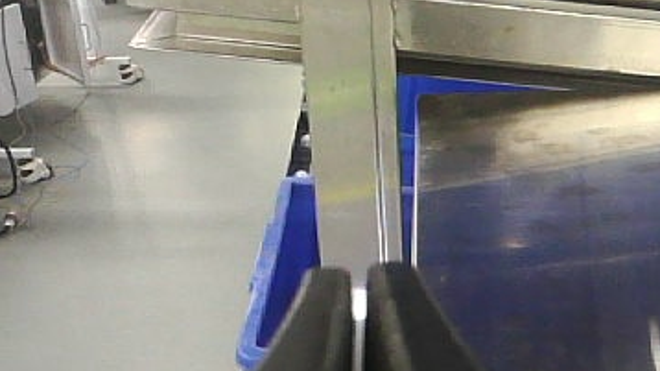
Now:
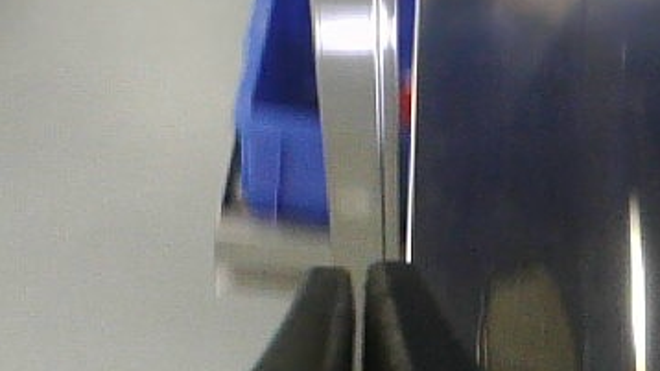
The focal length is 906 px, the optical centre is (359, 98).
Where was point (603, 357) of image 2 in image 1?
out of view
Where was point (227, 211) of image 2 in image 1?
out of view
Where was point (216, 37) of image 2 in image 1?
[226, 311]
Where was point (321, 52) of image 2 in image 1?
[326, 251]
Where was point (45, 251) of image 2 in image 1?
out of view
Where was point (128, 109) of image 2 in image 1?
out of view
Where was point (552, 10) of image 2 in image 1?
[546, 168]
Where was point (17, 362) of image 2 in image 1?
out of view
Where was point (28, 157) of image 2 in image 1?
out of view
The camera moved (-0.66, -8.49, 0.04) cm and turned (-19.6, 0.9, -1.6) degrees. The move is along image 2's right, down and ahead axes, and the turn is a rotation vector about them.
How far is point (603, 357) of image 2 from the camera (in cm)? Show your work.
Same point in image 1: out of view, so can't triangulate
Depth ≈ 34.5 cm
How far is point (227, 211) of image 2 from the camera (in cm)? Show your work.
Same point in image 1: out of view, so can't triangulate
Depth ≈ 95.4 cm
